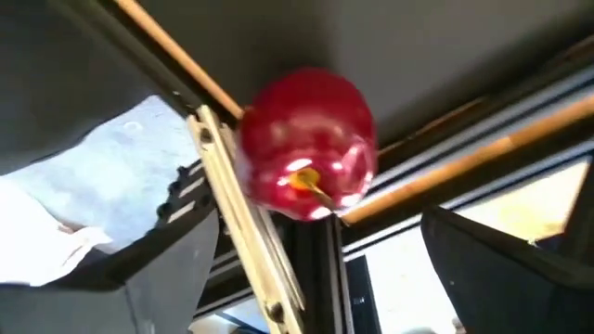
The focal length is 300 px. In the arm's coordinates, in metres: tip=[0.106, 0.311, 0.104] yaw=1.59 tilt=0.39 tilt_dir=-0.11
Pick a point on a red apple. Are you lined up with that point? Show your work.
Red apple: pixel (308, 144)
Spot straight below the gripper: (325, 176)
Error right in the picture ≈ -0.007 m
Error up in the picture ≈ 0.013 m
Picture right, in the arm's axes = (cos(yaw), sin(yaw)) = (cos(1.59), sin(1.59)) = (-0.019, 1.000)
Picture up, in the arm's axes = (-sin(yaw), cos(yaw)) = (-1.000, -0.019)
Move = error right · picture right + error up · picture up = -0.007 · (-0.019, 1.000) + 0.013 · (-1.000, -0.019) = (-0.013, -0.007) m
Goal = tip + move = (0.106, 0.311) + (-0.013, -0.007) = (0.093, 0.304) m
Length of the move = √((-0.013)² + (-0.007)²) = 0.015 m
Lined up (within 0.02 m)? 0.015 < 0.02, so yes
